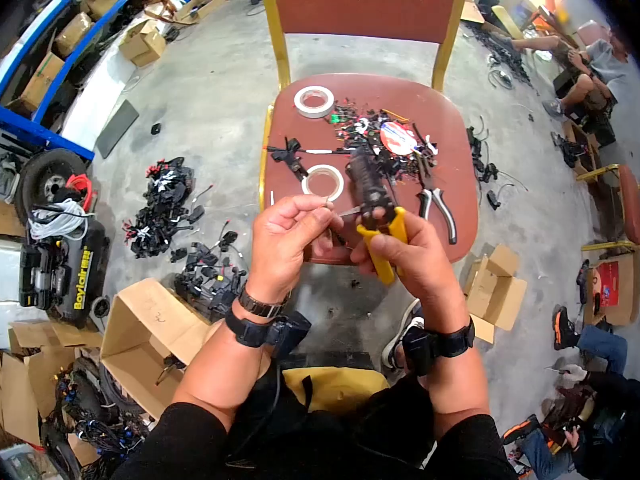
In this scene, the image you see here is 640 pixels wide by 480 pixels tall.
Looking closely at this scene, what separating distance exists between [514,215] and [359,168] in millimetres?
890

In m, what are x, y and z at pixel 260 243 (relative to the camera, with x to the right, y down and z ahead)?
(-0.064, 0.004, 0.259)

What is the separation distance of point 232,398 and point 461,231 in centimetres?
44.5

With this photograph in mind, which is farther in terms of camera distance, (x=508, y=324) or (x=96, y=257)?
(x=96, y=257)

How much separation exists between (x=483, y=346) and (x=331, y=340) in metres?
0.657

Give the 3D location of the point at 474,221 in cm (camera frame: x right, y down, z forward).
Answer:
(27.8, -3.5, 37.6)

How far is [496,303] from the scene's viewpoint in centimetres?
73.5

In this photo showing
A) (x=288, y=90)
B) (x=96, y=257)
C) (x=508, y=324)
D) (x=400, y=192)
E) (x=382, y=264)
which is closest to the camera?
(x=382, y=264)

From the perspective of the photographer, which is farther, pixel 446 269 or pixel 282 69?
pixel 282 69

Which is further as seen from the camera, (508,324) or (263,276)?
(508,324)

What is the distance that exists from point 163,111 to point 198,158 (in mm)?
423

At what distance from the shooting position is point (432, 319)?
28.0cm

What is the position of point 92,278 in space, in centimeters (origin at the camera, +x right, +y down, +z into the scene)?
(-105.0, 17.3, 76.0)

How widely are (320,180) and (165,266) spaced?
0.787 meters

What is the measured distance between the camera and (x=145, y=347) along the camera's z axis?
2.378 feet

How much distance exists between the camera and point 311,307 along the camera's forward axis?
0.816 meters

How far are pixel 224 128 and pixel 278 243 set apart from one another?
0.875 metres

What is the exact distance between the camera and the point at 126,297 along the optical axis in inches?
21.65

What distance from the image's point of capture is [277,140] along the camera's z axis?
40.2 centimetres

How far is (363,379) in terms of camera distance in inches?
20.49

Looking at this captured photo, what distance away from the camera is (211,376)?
265mm

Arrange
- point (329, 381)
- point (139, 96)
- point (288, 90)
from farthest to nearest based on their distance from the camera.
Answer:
point (139, 96) > point (329, 381) > point (288, 90)

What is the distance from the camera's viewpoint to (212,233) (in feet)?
2.781
